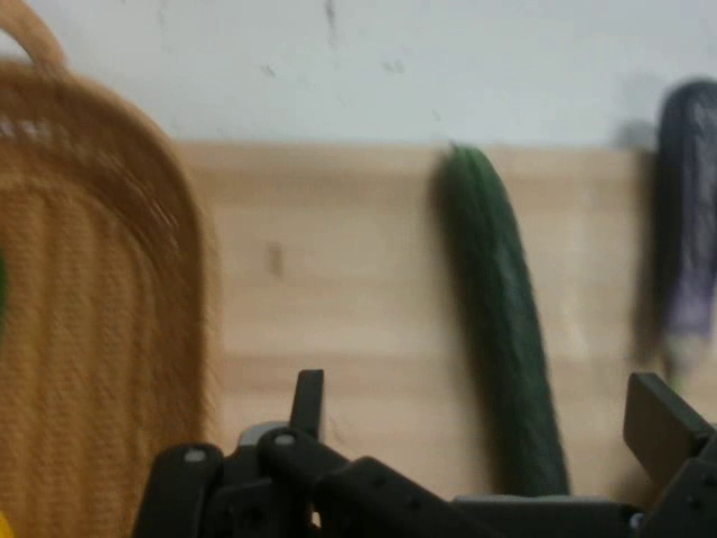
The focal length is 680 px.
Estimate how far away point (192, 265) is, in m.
0.35
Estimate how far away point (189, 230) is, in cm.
34.7
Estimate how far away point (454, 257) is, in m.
0.42
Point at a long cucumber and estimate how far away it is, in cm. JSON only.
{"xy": [503, 325], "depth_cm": 38.0}
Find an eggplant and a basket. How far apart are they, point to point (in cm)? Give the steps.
Eggplant: pixel (686, 224), depth ≈ 39.6 cm
Basket: pixel (100, 337), depth ≈ 38.7 cm
Offset across the image ≈ 34.2 cm
Depth offset = 39.6 - 38.7 = 0.9 cm
Distance = √(offset across the image² + depth offset²) = √(34.2² + 0.9²) = 34.2 cm
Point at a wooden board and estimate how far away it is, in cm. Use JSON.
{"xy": [326, 279], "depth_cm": 40.9}
